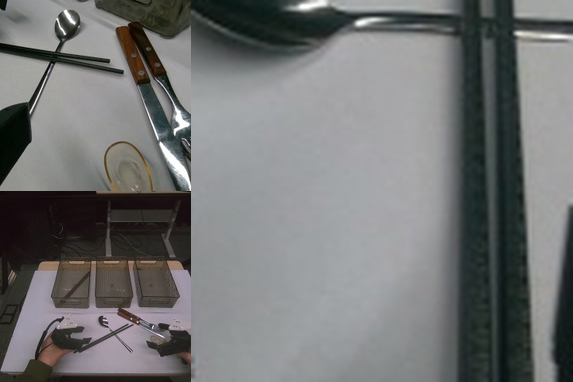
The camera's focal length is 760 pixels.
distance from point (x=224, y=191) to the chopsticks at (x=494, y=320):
6 cm
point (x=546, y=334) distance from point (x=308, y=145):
6 cm
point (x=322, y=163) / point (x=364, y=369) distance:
5 cm
